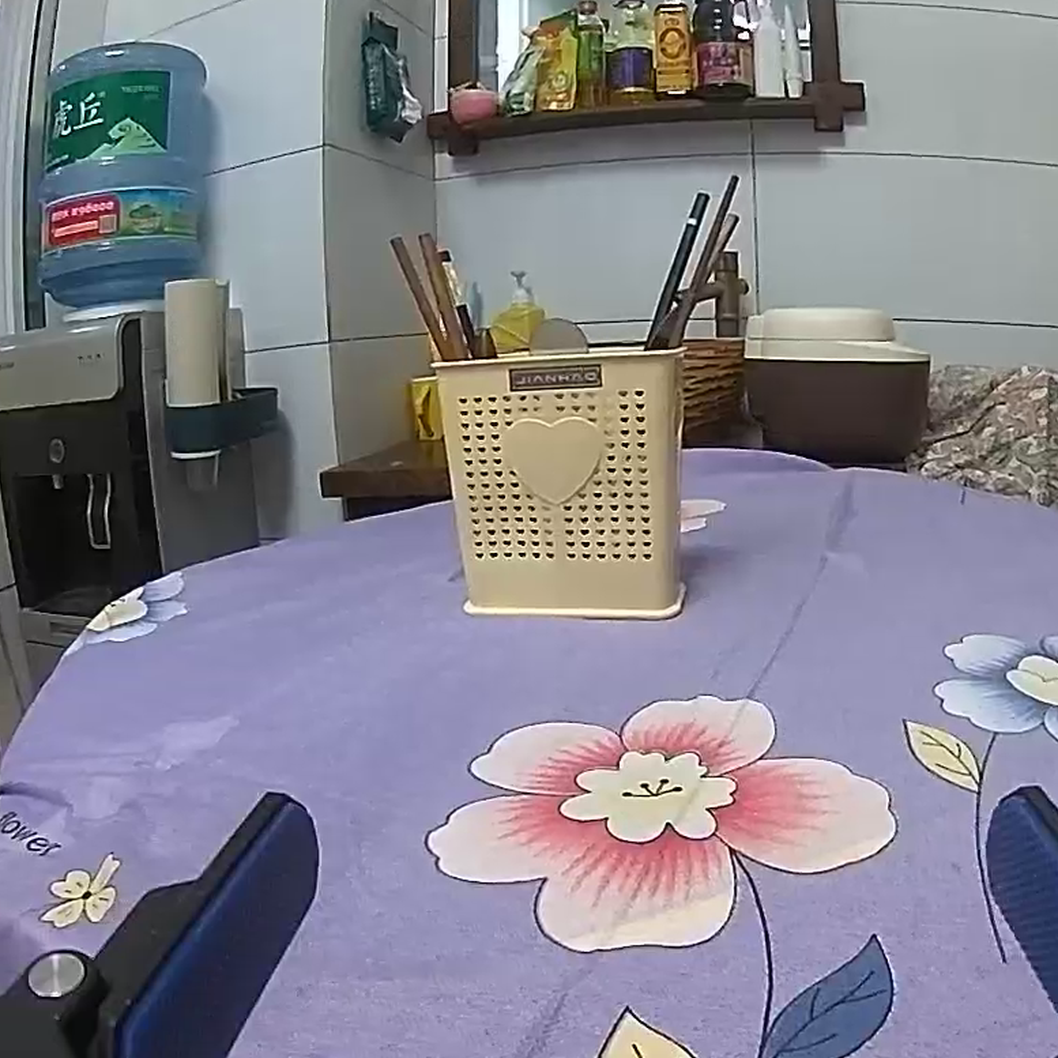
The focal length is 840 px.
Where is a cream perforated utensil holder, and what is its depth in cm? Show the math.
Position in the image: (563, 450)
Edge pixels: (452, 485), (677, 482)
Size in the image = sqrt((677 - 452)^2 + (485 - 482)^2) = 225 px
Real size ≈ 13.3 cm
Depth = focal length * real size / size in the image = 840 * 13.3 / 225 = 49.7 cm
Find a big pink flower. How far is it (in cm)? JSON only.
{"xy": [631, 824], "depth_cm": 29.0}
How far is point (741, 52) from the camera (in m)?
1.19
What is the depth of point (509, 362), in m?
0.46
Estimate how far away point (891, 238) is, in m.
1.34
